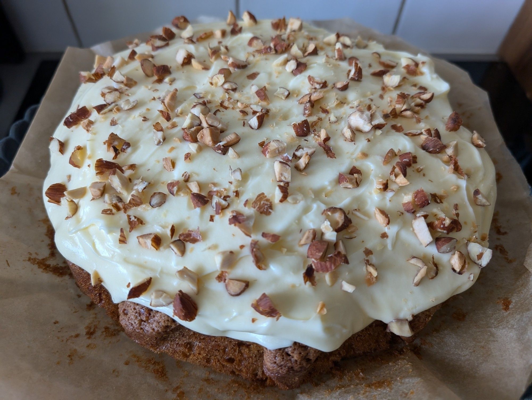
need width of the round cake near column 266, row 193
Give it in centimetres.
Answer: 23.7 cm
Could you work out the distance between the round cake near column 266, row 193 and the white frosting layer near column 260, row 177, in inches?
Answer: 0.4 in
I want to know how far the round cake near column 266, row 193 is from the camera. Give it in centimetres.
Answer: 28.5 cm
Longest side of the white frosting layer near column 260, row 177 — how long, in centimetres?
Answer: 23.3 cm
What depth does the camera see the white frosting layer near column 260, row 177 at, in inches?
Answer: 11.4 in
